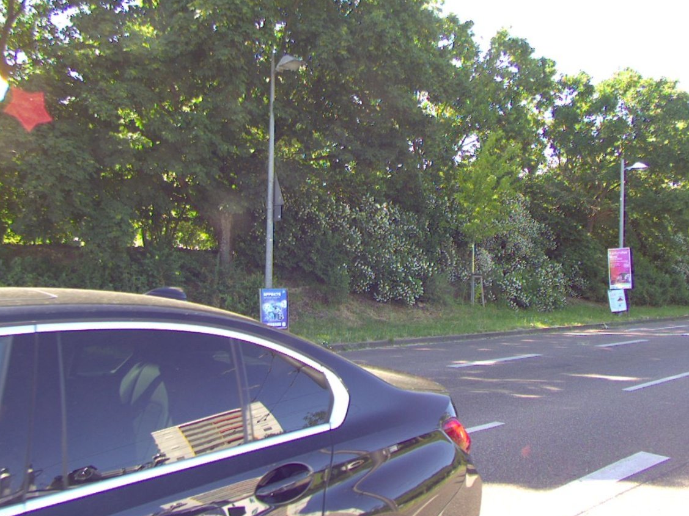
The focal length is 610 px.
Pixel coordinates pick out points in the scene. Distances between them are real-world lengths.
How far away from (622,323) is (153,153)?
58.8ft

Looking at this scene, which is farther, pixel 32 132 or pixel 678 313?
pixel 678 313

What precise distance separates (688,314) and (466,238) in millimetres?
10915

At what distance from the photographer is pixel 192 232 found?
21.2 meters

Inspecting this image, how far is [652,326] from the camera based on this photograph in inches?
860

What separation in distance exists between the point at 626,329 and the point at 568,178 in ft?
45.3

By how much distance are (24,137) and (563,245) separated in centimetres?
2688

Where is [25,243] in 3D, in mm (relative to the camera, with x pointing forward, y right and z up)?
(15810, -8732, 397)

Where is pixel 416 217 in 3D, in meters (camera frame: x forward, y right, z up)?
(24.86, 2.82, 1.57)

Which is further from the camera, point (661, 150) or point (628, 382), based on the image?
point (661, 150)

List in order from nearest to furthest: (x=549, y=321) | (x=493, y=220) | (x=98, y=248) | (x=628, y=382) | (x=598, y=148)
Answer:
(x=628, y=382) < (x=98, y=248) < (x=549, y=321) < (x=493, y=220) < (x=598, y=148)

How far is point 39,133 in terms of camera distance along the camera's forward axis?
11670 millimetres

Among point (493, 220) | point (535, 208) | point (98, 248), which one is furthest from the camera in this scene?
point (535, 208)

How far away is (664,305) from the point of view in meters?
32.7

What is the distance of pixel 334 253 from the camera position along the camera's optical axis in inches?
788

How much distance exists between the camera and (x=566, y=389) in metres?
8.86

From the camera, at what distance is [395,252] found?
22094 millimetres

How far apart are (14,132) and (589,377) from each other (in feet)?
36.2

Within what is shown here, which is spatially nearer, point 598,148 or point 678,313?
point 678,313

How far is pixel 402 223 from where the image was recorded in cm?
2273

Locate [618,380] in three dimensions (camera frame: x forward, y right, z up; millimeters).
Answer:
(9607, 4110, -1794)

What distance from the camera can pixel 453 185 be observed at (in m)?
27.0

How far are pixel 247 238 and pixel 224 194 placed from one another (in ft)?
12.4
